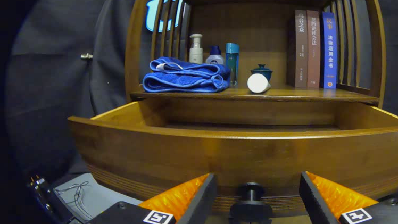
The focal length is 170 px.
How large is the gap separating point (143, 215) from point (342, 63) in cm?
56.4

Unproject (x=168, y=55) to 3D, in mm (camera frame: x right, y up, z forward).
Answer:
(-106, 194, 521)

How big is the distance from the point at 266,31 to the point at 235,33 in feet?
0.380

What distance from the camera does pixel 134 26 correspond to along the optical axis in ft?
1.083

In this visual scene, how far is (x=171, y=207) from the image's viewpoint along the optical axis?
0.097 meters

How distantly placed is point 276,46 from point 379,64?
403mm

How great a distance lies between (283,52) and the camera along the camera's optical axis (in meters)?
0.540

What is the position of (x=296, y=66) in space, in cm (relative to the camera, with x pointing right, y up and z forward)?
(25.8, 14.4, 40.3)

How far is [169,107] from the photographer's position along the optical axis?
18.07 inches

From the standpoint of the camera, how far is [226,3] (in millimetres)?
560

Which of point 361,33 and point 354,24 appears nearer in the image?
point 354,24

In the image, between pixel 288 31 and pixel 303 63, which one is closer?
pixel 303 63

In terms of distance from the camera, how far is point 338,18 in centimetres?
32.8

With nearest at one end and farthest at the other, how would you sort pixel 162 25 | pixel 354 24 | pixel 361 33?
pixel 354 24 < pixel 162 25 < pixel 361 33

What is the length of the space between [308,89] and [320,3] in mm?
441

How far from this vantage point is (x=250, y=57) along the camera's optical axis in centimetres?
58.7

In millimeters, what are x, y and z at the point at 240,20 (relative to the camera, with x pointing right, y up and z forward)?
(130, 399, 562)

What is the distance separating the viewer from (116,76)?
3.768 ft

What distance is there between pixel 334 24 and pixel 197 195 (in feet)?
1.811

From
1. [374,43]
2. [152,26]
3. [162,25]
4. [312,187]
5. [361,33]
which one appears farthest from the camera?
[152,26]

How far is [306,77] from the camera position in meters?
0.401

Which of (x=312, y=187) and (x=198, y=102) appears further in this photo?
(x=198, y=102)

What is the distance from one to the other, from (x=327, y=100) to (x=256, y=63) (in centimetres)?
38.7
